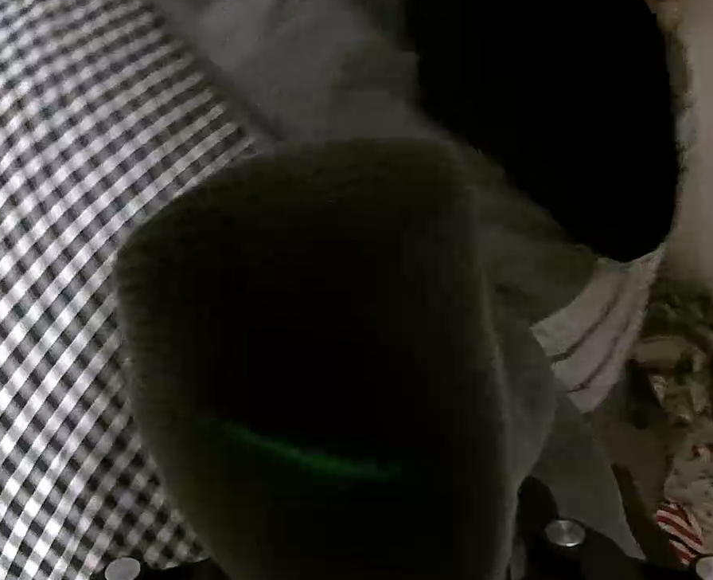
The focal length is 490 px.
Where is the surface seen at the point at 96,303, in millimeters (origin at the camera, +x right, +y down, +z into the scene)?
(-177, 6, 299)

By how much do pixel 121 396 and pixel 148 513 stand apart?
8.3cm

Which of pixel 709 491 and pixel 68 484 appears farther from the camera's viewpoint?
pixel 709 491

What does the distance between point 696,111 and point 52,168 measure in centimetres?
122.5

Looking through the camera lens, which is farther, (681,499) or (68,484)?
(681,499)

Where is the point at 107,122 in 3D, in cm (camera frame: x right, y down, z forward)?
(-18.6, -12.4, 31.4)

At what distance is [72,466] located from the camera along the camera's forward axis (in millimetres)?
271

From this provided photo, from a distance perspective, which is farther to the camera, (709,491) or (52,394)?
(709,491)

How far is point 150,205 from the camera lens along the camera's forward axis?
33.3 cm

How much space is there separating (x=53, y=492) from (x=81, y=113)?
0.26 m

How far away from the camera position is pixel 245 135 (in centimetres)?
38.7

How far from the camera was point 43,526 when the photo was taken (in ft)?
0.81

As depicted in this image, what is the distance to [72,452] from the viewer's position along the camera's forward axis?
0.27 meters

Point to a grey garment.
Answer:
(268,11)

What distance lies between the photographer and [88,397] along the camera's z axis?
0.29 metres

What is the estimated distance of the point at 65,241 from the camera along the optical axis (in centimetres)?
28.8

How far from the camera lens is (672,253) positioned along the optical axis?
3.738 ft

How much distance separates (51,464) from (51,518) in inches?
1.41
